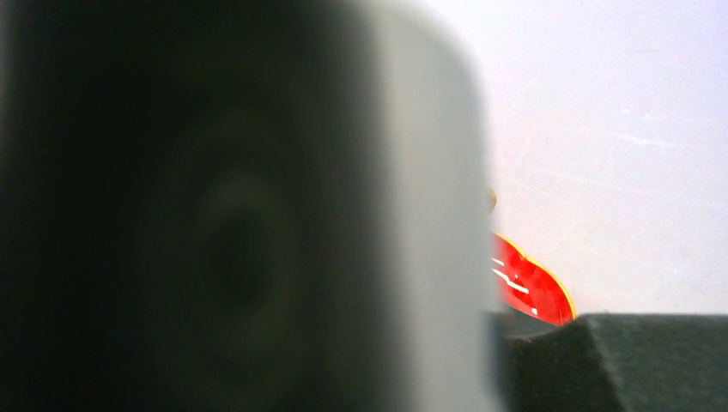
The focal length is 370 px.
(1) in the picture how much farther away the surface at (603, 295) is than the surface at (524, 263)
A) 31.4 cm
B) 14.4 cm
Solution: B
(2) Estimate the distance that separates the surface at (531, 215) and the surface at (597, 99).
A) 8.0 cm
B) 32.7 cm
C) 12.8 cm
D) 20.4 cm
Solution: C
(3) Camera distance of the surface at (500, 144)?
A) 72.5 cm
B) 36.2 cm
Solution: B
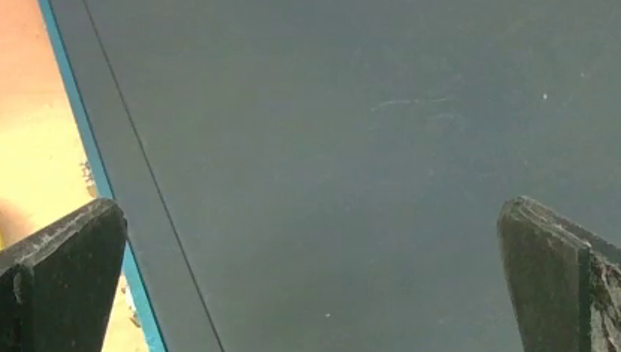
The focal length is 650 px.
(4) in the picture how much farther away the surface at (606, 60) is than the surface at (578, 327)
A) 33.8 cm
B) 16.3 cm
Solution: B
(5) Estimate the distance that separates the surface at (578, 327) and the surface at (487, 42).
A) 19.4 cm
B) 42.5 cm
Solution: A
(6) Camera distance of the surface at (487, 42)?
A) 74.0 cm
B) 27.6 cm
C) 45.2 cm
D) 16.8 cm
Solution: B
